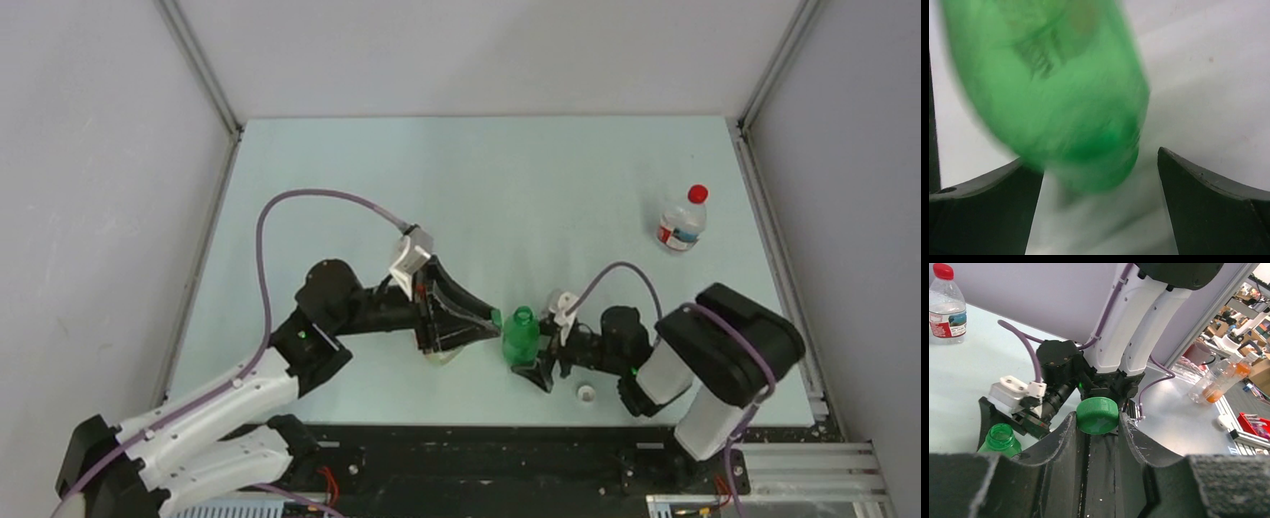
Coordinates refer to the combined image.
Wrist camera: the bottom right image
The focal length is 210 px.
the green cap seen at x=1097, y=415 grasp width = 27 mm
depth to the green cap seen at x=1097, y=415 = 132 mm
